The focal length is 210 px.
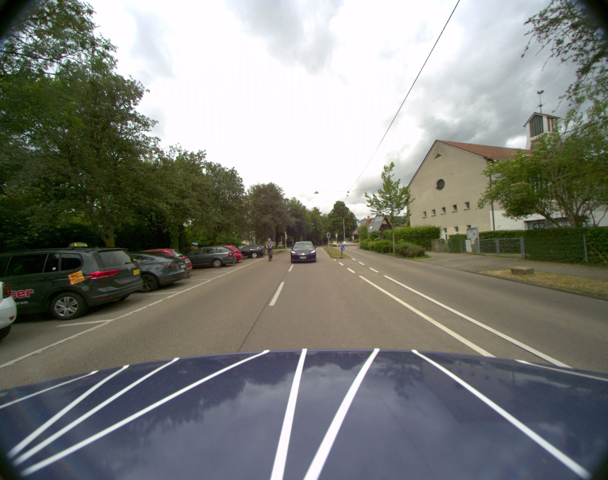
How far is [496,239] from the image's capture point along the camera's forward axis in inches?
601

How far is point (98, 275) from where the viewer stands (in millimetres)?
5011

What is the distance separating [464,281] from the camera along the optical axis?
8078 millimetres

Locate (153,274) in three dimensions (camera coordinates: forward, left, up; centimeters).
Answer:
(740, 527, -110)

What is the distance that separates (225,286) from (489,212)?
95.1 ft

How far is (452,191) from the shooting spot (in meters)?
28.2

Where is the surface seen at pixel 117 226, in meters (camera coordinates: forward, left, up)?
(11.38, 9.99, 0.86)

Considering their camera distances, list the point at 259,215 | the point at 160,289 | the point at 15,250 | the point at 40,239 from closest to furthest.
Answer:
the point at 160,289 → the point at 15,250 → the point at 40,239 → the point at 259,215

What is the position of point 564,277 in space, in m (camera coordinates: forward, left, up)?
(7.40, -9.00, -1.22)

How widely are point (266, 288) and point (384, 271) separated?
6499mm

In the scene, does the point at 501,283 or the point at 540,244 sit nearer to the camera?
the point at 501,283

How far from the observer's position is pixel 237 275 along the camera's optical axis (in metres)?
11.4

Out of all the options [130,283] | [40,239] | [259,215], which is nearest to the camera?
[130,283]

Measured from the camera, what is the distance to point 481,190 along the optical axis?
2479 cm

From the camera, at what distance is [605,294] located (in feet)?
16.9

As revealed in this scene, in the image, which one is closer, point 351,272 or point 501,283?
point 501,283

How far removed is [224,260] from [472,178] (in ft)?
96.5

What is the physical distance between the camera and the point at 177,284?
795cm

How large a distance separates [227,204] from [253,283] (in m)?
14.9

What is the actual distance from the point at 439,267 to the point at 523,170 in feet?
18.6

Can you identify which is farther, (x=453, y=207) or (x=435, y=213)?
(x=435, y=213)

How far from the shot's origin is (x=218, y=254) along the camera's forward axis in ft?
47.7

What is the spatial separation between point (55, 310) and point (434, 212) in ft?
120
